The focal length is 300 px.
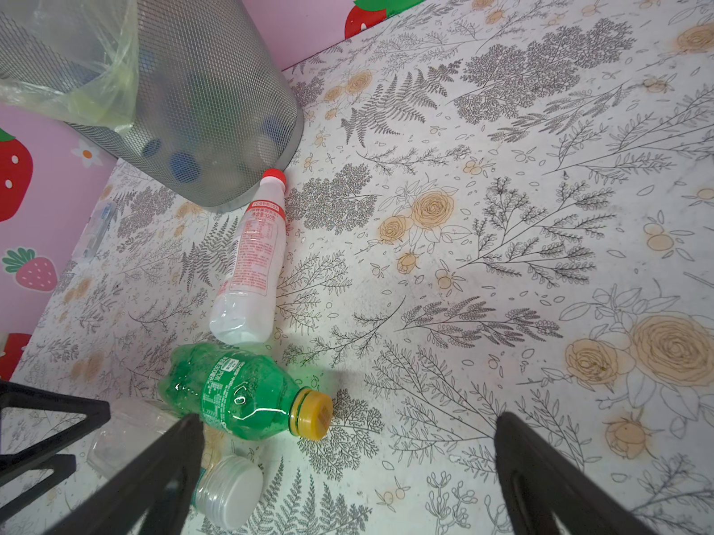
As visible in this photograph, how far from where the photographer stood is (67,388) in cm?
42.4

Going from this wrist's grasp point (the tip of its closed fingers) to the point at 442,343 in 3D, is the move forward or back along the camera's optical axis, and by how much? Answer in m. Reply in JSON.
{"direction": "forward", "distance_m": 0.140}

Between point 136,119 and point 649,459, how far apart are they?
0.450m

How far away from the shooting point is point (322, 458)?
0.239 m

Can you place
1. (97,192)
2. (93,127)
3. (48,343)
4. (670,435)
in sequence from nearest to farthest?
(670,435) → (93,127) → (48,343) → (97,192)

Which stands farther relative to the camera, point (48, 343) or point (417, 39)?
point (48, 343)

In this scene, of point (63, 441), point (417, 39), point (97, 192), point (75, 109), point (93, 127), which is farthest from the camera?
point (97, 192)

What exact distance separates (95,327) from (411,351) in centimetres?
49.5

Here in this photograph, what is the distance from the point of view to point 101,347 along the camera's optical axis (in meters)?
0.427

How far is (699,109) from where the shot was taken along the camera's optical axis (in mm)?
224

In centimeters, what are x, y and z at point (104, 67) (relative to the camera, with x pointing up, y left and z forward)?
(15.1, 20.3, 23.3)

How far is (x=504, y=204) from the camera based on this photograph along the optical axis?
258 mm

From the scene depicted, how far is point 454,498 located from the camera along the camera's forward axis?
0.196 m

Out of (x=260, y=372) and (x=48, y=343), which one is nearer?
(x=260, y=372)

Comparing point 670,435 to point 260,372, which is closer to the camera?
point 670,435

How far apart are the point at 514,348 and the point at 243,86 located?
0.357 metres

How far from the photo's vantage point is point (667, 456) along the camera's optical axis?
16.6 centimetres

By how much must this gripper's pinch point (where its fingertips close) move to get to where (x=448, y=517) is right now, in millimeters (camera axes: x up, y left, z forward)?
(-99, -61, 98)

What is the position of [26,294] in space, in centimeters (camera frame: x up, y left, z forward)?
(-5.0, 65.7, 58.2)

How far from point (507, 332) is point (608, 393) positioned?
0.200 ft

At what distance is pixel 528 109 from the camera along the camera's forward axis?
284mm

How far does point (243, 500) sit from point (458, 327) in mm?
200

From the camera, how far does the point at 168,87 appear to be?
278 mm

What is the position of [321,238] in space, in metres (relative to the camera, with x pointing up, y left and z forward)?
(0.030, 0.039, 0.330)

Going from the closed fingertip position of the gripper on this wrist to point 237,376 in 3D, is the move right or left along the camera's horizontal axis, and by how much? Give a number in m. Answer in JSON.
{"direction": "left", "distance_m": 0.089}

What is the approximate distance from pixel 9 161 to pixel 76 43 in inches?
23.69

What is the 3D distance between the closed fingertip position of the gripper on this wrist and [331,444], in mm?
168
